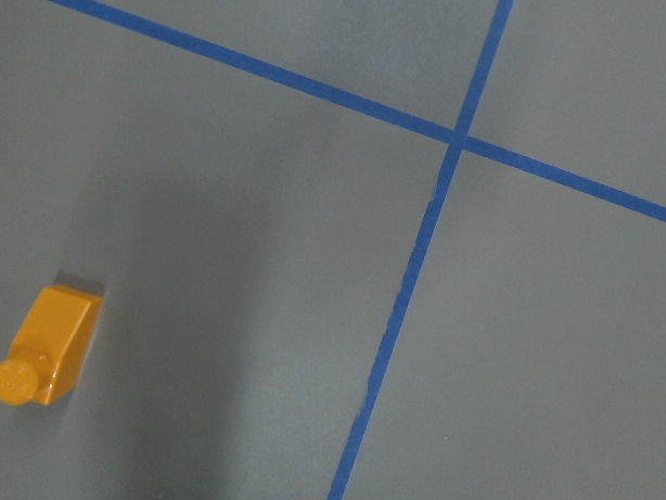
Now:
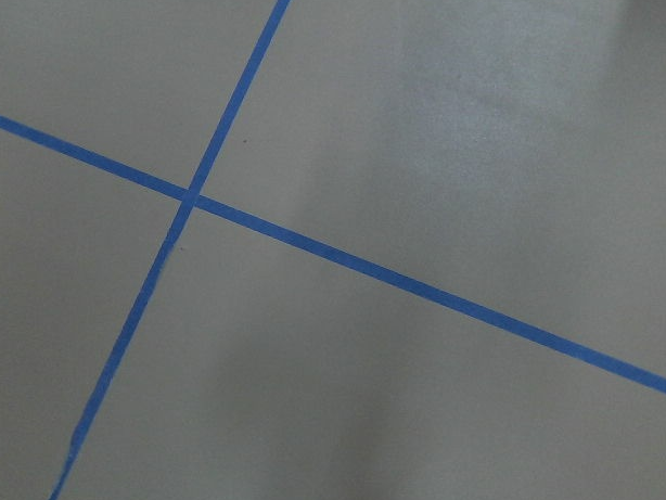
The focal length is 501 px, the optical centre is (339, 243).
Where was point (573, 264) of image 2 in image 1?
[326, 1]
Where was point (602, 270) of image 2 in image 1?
[356, 7]
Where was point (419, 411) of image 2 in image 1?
[166, 164]
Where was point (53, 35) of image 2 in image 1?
out of view
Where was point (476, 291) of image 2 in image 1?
[223, 34]
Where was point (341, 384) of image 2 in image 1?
[79, 141]
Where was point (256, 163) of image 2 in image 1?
out of view
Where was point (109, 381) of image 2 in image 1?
out of view
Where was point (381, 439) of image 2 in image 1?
[127, 195]
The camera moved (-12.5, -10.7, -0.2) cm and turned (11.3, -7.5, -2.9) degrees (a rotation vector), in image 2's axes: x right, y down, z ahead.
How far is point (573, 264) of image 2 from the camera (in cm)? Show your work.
In image 1: (326, 1)
Lens distortion: small
Without the rotation = (326, 1) rotated by (-11.3, 7.5, 2.9) degrees = (400, 114)
Disparity in x = 400 - 573 = -173 px
Pixels from centre = 400 - 339 = 61 px
Depth = (focal length × move right - pixels from centre × move ahead) / disparity = (501 × (-12.5) - 61 × (-0.2)) / (-173) = (-6262.5 - (-12.2)) / (-173) = -6250.3 / (-173) = 36.1 cm
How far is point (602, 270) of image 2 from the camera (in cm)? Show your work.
In image 1: (356, 7)
Lens distortion: small
Without the rotation = (356, 7) rotated by (-11.3, 7.5, 2.9) degrees = (428, 119)
Disparity in x = 428 - 602 = -174 px
Pixels from centre = 428 - 339 = 89 px
Depth = (focal length × move right - pixels from centre × move ahead) / disparity = (501 × (-12.5) - 89 × (-0.2)) / (-174) = (-6262.5 - (-17.8)) / (-174) = -6244.7 / (-174) = 35.9 cm
